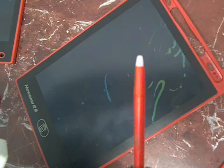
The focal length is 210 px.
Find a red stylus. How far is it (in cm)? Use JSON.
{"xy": [139, 108], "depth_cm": 8.4}
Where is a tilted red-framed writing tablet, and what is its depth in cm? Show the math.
Pixel: (121, 85)
Edge pixels: (34, 133), (187, 38)
Size in the image = sqrt((187 - 34)^2 + (133 - 38)^2) = 180 px
Physical size: about 21.3 cm
Distance from the camera = focal length * physical size / size in the image = 210 * 21.3 / 180 = 24.9 cm
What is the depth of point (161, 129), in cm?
22.5
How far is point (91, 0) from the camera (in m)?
0.269
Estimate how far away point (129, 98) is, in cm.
23.7
